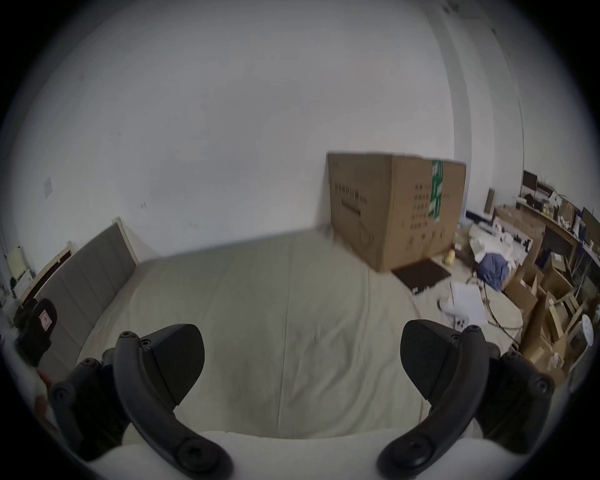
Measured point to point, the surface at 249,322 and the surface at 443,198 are 94 cm apart.
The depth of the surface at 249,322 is 55 cm.
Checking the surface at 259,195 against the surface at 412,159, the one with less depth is the surface at 412,159.
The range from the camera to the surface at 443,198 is 61 cm.
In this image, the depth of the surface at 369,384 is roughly 33 cm.
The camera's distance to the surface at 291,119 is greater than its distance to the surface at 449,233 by 17 cm.
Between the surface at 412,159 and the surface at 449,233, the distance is 51 cm.
